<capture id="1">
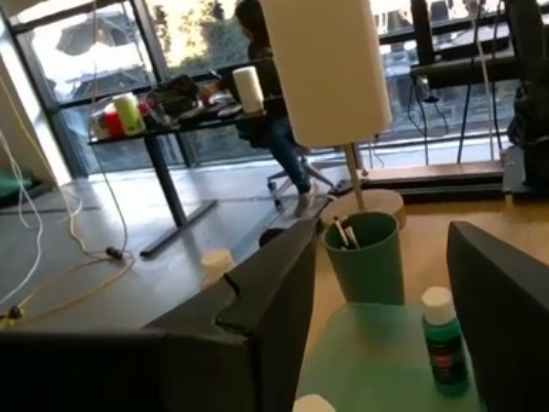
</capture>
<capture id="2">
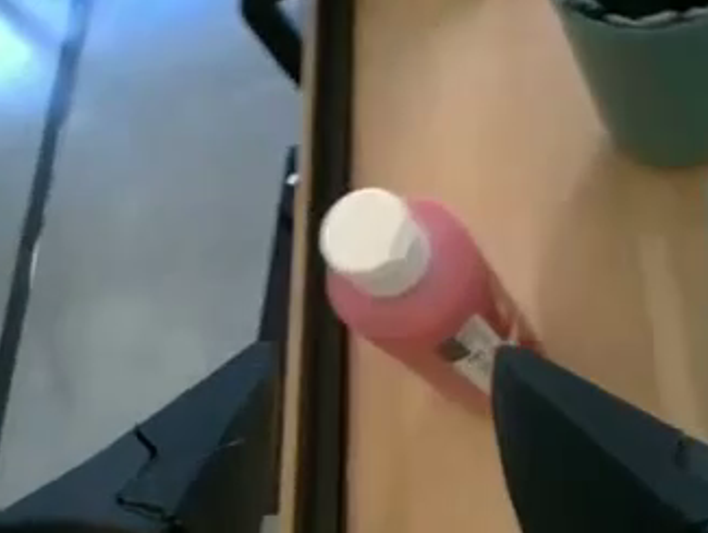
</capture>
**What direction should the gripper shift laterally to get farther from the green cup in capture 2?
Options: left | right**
left

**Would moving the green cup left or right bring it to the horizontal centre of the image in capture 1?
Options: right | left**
left

